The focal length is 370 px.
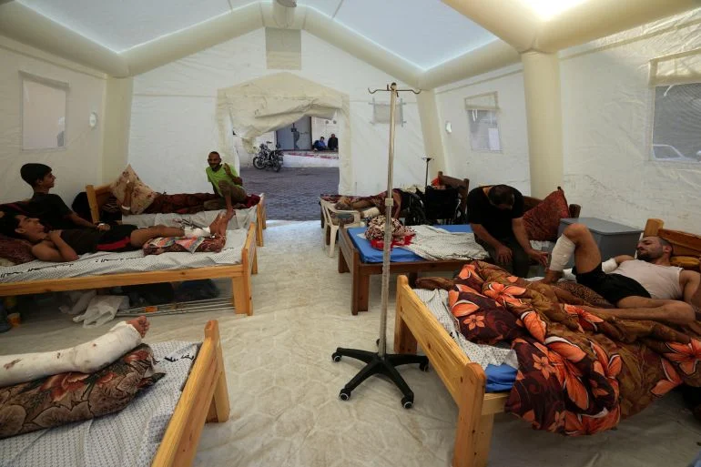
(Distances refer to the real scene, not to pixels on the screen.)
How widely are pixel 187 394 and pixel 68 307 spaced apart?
2.37 m

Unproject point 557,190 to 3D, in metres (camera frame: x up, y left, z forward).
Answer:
(0.40, -1.94, 3.44)

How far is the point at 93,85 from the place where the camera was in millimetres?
4375

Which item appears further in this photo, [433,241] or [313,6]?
[313,6]

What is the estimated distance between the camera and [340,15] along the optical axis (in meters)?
4.86

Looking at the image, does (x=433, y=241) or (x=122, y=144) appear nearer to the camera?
(x=433, y=241)

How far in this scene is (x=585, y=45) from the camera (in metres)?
3.14

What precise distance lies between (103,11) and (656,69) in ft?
15.6

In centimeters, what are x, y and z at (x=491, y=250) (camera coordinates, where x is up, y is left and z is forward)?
(-15, -125, 326)

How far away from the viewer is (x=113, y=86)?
470 centimetres

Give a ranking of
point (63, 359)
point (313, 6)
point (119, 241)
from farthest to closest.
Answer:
point (313, 6)
point (119, 241)
point (63, 359)

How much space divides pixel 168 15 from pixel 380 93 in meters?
3.01

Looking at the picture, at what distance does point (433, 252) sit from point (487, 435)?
176cm

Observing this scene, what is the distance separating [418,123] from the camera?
5953mm

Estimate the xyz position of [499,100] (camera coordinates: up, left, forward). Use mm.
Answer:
(1540, -1724, 4266)

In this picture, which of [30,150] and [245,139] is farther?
[245,139]

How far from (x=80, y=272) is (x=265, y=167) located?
32.4 feet

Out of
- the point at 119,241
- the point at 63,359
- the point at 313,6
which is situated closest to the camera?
the point at 63,359

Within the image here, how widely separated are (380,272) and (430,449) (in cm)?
145

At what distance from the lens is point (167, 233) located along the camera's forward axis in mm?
3297

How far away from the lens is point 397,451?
1750mm

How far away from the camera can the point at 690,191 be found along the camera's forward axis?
2584 millimetres

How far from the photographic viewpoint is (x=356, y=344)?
8.56 ft
